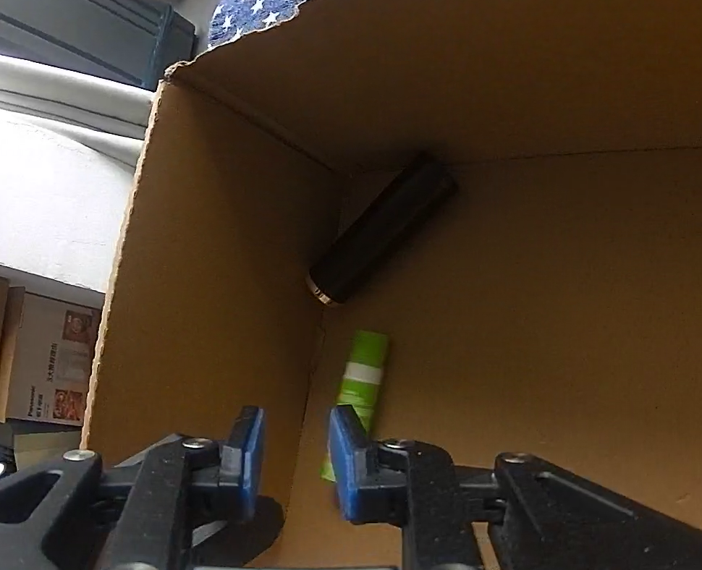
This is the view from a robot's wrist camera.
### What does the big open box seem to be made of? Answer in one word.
Cardboard

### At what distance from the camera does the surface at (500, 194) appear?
Depth: 23.6cm.

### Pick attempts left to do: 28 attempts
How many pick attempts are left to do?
28 attempts

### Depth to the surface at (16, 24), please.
It's about 97.3cm away.

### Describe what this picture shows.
A gripper with blue-tipped jaws reaches into an open cardboard box holding a black cylinder and a green tube with a white band.

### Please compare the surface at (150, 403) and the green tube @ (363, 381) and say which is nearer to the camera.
The nearer one is the surface at (150, 403).

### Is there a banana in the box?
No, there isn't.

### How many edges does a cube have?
A cube has 12 edges.

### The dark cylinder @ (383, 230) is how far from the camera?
The depth is 24.8cm.

